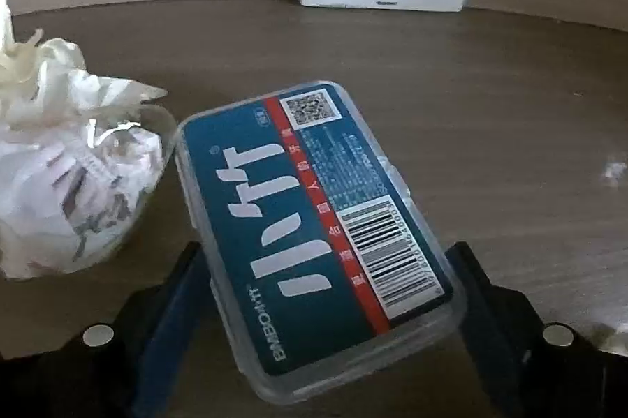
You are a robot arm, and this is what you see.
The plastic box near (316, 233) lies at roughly 10.1 cm from the camera.
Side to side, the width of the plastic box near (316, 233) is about 5.3 cm.
